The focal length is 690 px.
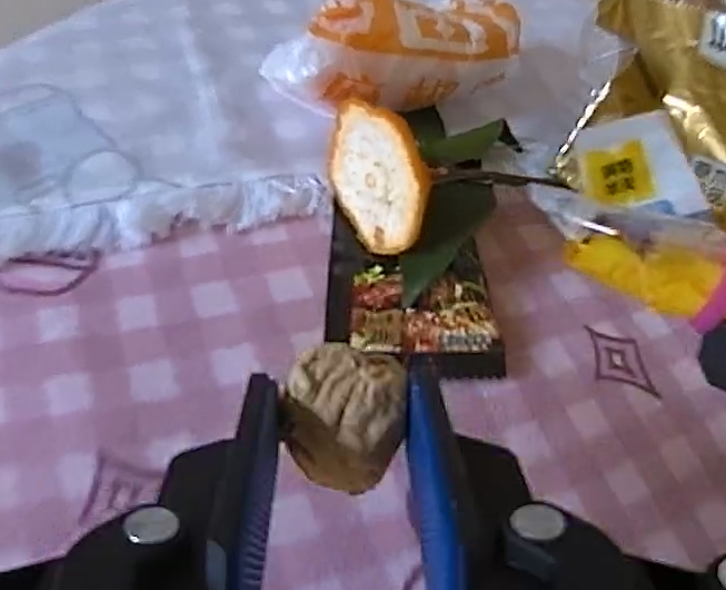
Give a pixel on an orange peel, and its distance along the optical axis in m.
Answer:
[379, 176], 0.210 m

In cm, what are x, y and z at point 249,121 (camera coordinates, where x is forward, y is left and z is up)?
(25.5, 4.3, 6.6)

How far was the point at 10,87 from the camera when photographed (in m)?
0.245

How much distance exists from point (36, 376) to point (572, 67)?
29.2cm

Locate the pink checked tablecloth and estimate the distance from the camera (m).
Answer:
(66, 369), 0.177 m

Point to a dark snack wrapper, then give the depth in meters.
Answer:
[421,313], 0.207 meters

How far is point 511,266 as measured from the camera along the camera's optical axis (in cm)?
23.6

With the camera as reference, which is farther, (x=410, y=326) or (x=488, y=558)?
(x=410, y=326)

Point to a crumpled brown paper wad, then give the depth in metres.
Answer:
(346, 415), 0.112 metres

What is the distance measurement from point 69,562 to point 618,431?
0.561 feet

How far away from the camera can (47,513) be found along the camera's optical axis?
151mm

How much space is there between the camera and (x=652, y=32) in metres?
0.239

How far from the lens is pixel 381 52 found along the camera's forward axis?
229 mm

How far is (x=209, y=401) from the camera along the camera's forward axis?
7.14 inches

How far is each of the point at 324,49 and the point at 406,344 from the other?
0.333ft

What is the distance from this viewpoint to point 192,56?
278 mm

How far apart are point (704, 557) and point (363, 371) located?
13.5 centimetres

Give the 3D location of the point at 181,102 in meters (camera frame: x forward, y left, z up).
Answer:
(0.256, 0.071, 0.074)

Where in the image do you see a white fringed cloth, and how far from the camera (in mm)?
(66, 157), 225 mm

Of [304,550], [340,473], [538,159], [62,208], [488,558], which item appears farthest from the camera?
[538,159]

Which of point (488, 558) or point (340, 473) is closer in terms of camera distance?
point (488, 558)

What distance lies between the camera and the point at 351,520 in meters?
0.168
